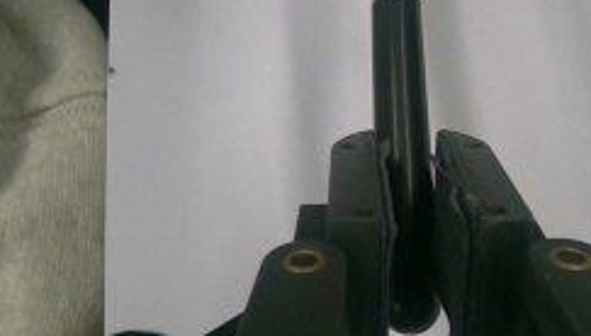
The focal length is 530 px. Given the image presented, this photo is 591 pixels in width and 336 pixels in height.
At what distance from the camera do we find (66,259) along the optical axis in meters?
0.21

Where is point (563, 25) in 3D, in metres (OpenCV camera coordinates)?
(0.097, -0.051, 0.178)

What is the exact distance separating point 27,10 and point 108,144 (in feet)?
0.47

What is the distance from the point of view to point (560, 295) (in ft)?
0.20

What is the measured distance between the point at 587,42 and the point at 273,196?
4.81 inches

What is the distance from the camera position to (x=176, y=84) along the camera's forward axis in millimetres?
199

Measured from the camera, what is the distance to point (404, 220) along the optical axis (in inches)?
3.71

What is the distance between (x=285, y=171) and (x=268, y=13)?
66 mm

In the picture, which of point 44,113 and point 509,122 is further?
point 44,113

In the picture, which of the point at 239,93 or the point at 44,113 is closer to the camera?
the point at 239,93

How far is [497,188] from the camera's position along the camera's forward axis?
8.1 centimetres

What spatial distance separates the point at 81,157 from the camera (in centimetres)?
23.0

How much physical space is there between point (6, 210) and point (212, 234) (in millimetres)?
88

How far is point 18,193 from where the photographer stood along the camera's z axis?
0.22 meters

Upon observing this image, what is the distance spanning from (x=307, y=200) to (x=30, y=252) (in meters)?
0.11

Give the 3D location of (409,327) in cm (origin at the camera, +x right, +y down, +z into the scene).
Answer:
(2.1, 2.9, 9.6)

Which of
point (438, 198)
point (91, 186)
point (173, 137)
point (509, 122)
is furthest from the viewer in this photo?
point (91, 186)

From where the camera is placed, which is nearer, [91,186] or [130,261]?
[130,261]

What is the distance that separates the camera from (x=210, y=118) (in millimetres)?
191

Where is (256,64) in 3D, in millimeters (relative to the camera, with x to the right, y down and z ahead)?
(-14, -38, 196)

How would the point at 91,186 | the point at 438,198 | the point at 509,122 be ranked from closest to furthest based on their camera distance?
the point at 438,198
the point at 509,122
the point at 91,186

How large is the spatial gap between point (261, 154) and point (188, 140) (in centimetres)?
2.7

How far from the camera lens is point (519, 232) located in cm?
7.3
